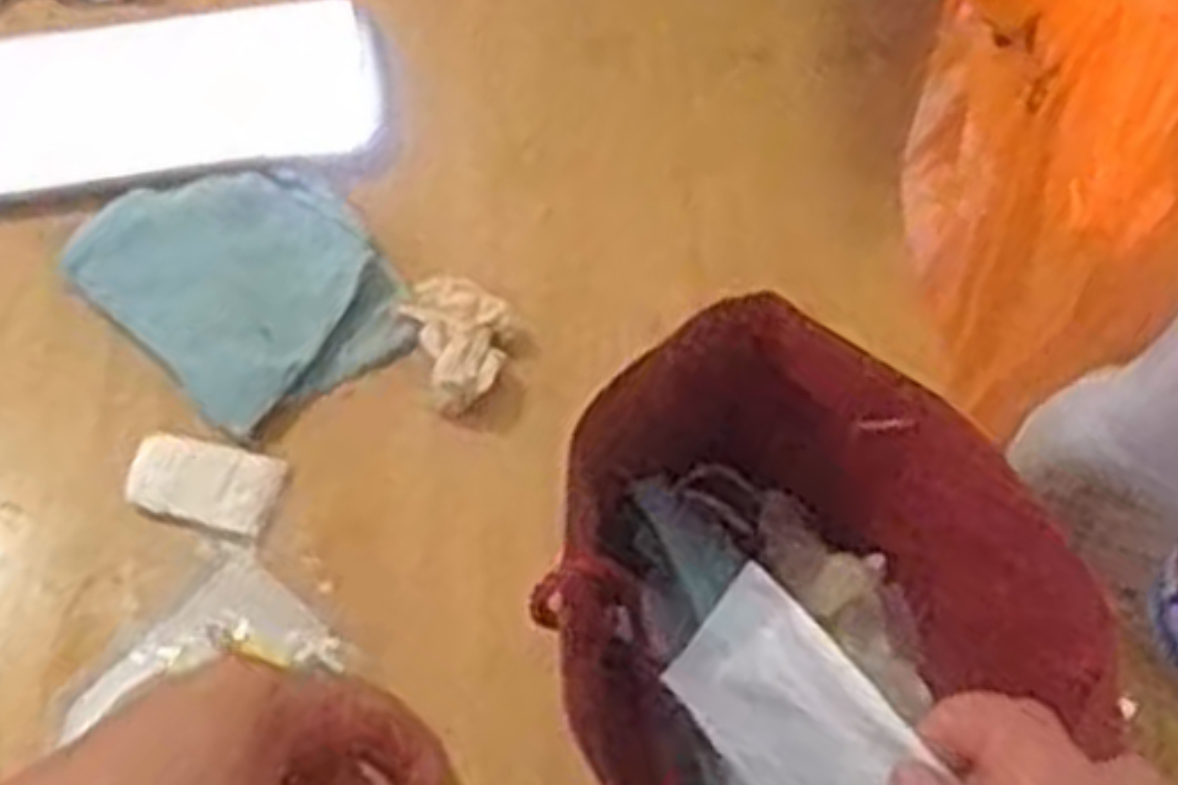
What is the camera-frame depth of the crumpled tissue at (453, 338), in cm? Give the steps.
Edge pixels: (458, 277), (458, 417)
Physical size across the view ≈ 5.6 cm
Size in pixels = 417 - 277 = 140 px
Focal length ≈ 1700 px
Depth = focal length * physical size / size in pixels = 1700 * 5.6 / 140 = 68.0 cm
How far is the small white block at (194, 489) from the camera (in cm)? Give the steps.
Edge pixels: (128, 465), (276, 507)
Physical size across the view ≈ 5.7 cm
Size in pixels = sqrt((276 - 128)^2 + (507 - 465)^2) = 154 px
Depth = focal length * physical size / size in pixels = 1700 * 5.7 / 154 = 62.9 cm
